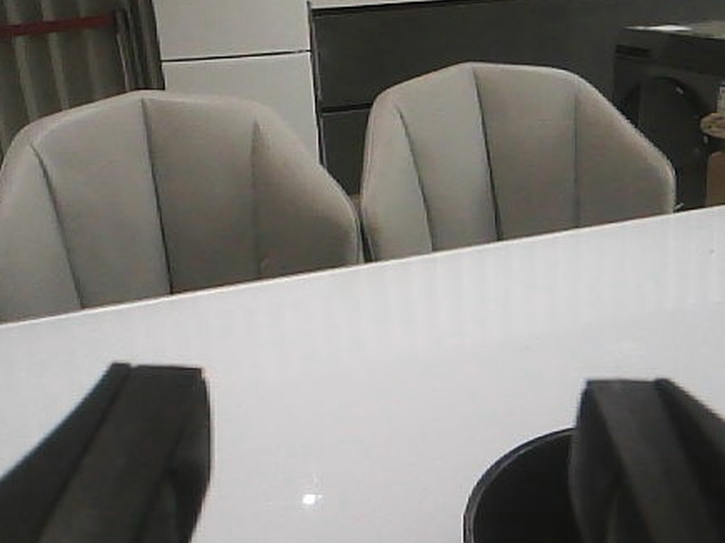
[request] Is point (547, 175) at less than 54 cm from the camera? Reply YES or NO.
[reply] NO
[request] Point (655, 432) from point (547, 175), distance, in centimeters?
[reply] 118.7 cm
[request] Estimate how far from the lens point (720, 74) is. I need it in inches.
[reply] 77.5 in
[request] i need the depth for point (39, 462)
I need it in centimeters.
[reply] 9.0 cm
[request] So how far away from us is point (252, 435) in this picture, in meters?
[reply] 0.612 m
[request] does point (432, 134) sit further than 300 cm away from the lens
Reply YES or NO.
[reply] NO
